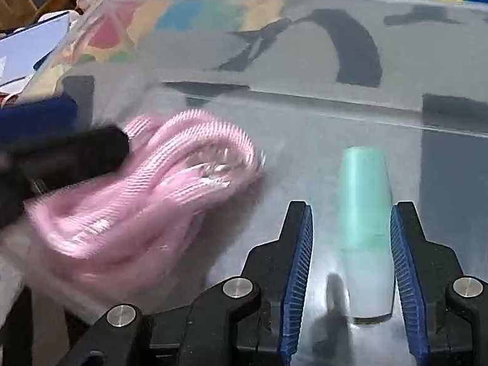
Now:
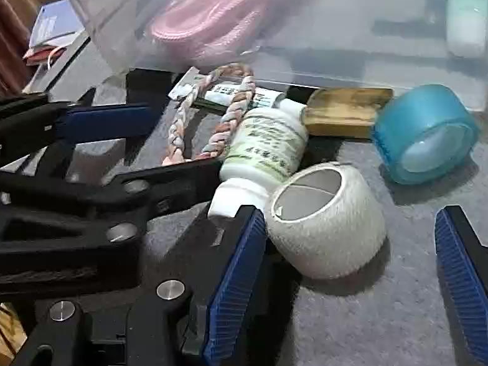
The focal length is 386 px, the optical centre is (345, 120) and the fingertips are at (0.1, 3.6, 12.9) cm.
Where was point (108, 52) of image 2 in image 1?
[16, 259]
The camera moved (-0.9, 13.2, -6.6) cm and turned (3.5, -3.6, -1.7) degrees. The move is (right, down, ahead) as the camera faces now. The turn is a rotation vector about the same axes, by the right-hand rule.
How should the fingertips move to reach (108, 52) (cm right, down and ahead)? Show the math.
Same point in image 1: (16, 259)
Lens distortion: too large to triangulate
Estimated depth ~ 23.1 cm
Right of the camera ~ -16.7 cm
Down from the camera ~ -4.8 cm
Offset = (right, down, depth) - fingertips = (-16.7, -4.8, 23.1) - (0.1, 3.6, 12.9) = (-16.8, -8.4, 10.2) cm
Would closing now pinch that exact spot? no
